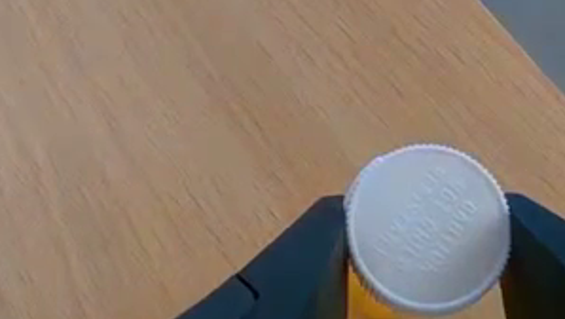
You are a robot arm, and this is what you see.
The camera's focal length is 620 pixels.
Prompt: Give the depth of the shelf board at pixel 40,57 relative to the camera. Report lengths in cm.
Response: It's 17.5 cm away.

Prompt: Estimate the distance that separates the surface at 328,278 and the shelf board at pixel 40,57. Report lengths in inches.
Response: About 4.9 in apart.

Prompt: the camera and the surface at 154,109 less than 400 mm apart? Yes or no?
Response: yes

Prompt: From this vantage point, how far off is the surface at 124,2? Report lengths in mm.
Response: Close to 179 mm.

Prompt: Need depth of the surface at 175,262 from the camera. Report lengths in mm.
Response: Looks like 158 mm.

